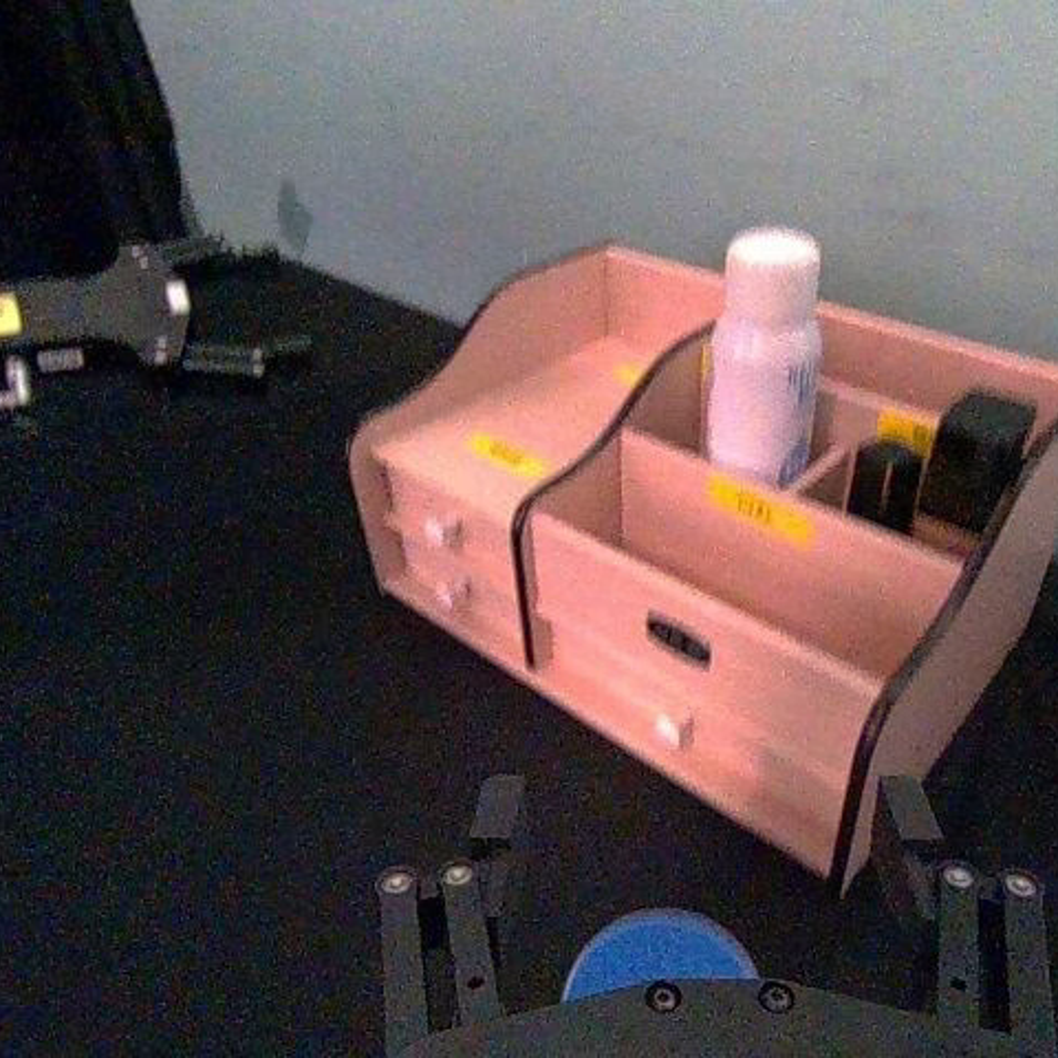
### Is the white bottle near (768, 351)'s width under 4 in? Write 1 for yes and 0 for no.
1

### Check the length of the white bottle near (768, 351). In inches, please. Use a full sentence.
Physically, the white bottle near (768, 351) is about 3.9 in in length.

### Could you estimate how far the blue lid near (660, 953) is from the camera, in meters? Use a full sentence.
The blue lid near (660, 953) appears at a camera distance of 0.244 m.

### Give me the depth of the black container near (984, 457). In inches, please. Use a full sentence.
Relative to the camera, the black container near (984, 457) sits at a depth of 11.8 in.

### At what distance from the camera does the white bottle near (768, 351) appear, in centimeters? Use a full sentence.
From where the picture was taken, the white bottle near (768, 351) is about 32.8 cm away.

